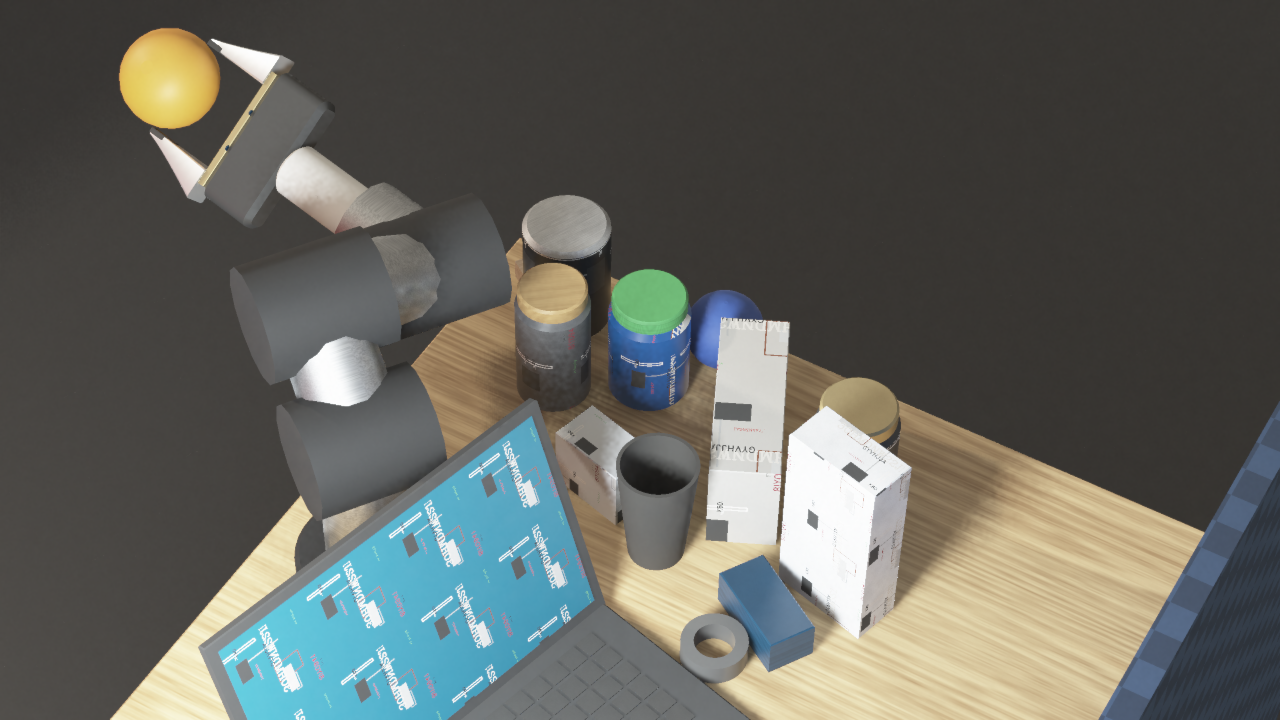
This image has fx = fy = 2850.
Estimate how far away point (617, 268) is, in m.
3.54
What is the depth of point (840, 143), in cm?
368.9
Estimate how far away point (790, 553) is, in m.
2.22
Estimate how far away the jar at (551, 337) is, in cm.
231.8
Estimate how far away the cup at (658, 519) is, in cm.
232.6
